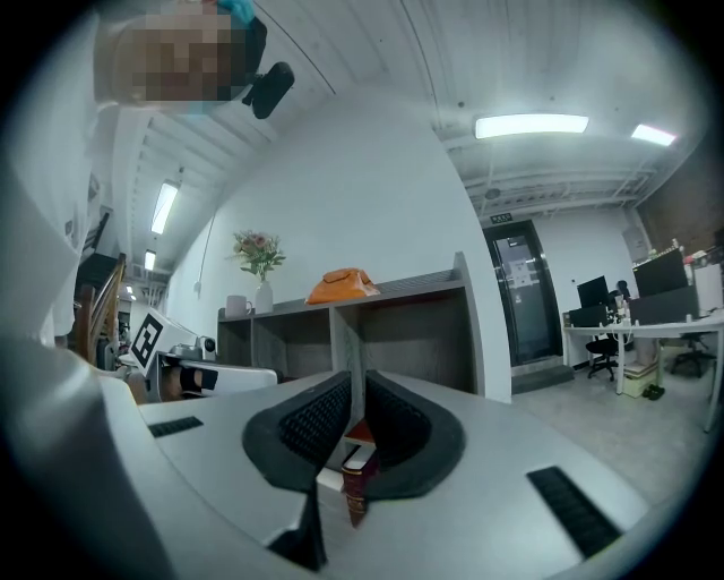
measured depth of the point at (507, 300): 236.8 centimetres
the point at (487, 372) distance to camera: 30.4 centimetres
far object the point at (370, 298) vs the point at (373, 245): the point at (373, 245)
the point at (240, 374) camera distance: 13.4 centimetres
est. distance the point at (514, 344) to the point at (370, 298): 320.0 centimetres
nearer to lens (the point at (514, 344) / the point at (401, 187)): the point at (401, 187)
